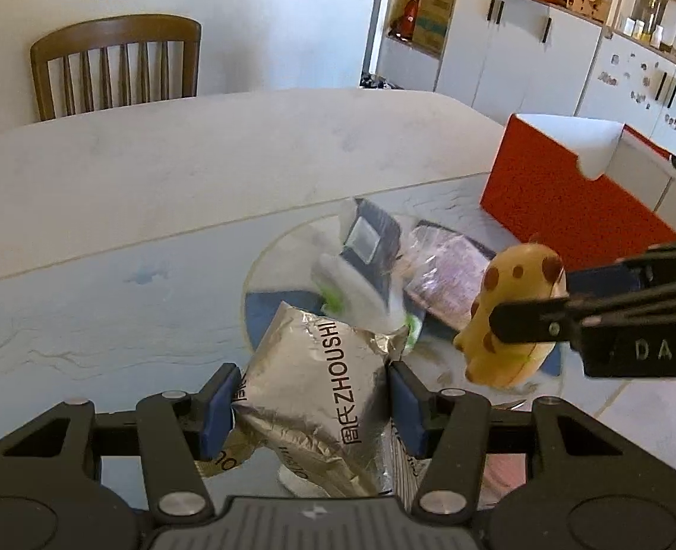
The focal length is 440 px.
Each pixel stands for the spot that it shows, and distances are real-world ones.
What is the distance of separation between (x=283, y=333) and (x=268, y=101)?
1.708 feet

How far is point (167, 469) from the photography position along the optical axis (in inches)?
2.70

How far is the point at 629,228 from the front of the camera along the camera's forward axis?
30.6cm

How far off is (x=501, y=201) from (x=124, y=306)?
36.1 cm

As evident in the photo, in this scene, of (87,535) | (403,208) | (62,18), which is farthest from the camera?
(62,18)

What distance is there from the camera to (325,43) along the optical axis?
1288 mm

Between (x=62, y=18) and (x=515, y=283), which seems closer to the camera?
(x=515, y=283)

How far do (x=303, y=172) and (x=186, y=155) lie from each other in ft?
0.417

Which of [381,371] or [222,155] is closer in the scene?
[381,371]

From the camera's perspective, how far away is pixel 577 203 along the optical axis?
349 millimetres

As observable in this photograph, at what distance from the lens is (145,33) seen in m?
0.944

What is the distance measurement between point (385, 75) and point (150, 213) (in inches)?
122.28

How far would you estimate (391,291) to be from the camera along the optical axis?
0.261 metres

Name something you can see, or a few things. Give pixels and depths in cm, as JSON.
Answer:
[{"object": "silver snack bag", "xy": [318, 393], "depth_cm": 13.3}]

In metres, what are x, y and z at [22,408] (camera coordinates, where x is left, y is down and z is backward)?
(0.185, 0.080, -0.207)

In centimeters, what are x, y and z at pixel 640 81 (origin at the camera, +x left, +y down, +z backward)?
(-140.0, -86.9, -154.5)

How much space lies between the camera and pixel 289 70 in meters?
1.292

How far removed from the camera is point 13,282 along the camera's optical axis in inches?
10.79
